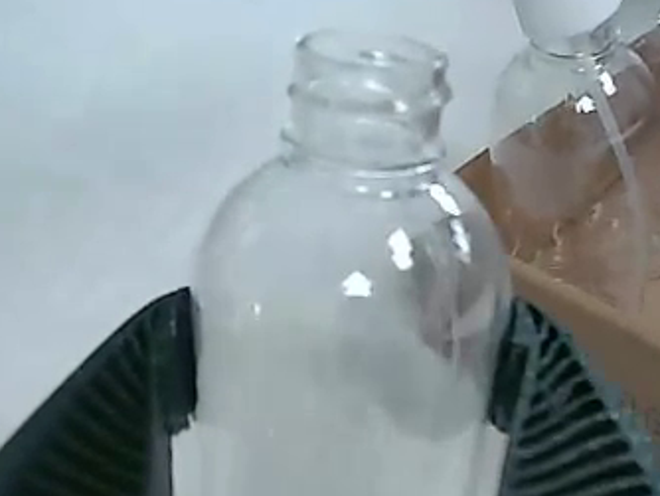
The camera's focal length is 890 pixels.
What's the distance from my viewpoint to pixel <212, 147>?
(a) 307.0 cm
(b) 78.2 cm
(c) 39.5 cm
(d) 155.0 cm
c
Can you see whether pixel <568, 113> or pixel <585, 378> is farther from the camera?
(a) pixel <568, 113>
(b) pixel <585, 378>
a
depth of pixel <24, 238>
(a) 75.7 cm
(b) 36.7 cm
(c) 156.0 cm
b
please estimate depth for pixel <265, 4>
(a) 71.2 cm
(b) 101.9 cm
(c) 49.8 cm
c
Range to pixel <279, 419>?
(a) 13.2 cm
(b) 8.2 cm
a
